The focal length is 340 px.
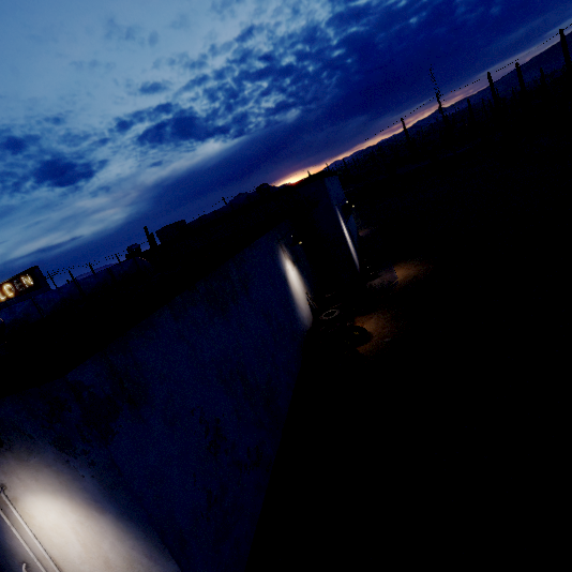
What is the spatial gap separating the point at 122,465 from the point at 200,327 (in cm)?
214

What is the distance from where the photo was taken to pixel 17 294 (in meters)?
19.2

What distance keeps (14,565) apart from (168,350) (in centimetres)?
291

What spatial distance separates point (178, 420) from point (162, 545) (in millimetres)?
1128

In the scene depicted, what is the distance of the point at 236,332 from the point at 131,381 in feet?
8.36

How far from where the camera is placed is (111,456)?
294 cm

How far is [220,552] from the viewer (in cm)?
378

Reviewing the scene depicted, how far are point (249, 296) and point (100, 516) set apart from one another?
14.1 feet

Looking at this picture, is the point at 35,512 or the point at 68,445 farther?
the point at 35,512

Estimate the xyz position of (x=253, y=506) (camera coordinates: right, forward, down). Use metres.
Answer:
(-0.45, 4.65, 3.00)

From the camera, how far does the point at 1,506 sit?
3485 millimetres

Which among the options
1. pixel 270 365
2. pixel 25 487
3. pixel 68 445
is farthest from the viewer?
pixel 270 365

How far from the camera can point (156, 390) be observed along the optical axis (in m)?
3.69

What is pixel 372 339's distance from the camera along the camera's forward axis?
10.0 m

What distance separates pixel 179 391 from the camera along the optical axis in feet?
13.2

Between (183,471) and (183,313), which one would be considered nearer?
(183,471)

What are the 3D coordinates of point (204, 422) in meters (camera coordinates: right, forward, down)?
(-1.03, 4.26, 1.72)

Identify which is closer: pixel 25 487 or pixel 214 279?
pixel 25 487

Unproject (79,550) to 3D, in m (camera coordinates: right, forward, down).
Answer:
(-2.12, 3.46, 2.72)

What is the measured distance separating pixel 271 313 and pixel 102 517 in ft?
16.4

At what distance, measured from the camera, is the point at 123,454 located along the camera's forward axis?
10.0 ft

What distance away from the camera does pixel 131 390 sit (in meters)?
3.37

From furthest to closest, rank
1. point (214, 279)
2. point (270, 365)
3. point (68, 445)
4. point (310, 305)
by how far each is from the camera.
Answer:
point (310, 305) > point (270, 365) > point (214, 279) > point (68, 445)
